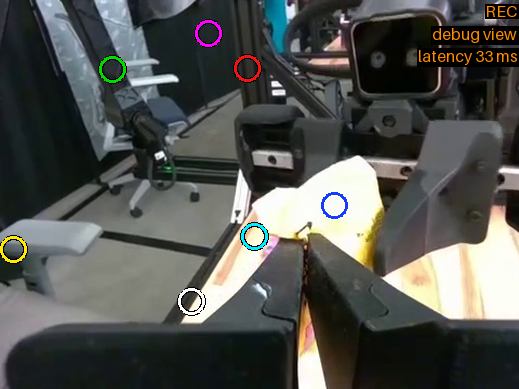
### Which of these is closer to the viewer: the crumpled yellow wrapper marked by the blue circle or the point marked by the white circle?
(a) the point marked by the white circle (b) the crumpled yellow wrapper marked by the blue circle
b

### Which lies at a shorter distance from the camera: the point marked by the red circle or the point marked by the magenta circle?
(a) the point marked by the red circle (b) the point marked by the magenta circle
a

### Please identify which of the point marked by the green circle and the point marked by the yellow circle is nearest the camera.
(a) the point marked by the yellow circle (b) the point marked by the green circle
b

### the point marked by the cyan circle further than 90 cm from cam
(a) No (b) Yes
a

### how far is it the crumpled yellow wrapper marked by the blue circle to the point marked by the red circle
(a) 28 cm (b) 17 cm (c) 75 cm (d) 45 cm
d

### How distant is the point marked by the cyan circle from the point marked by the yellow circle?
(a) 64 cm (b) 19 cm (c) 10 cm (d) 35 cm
a

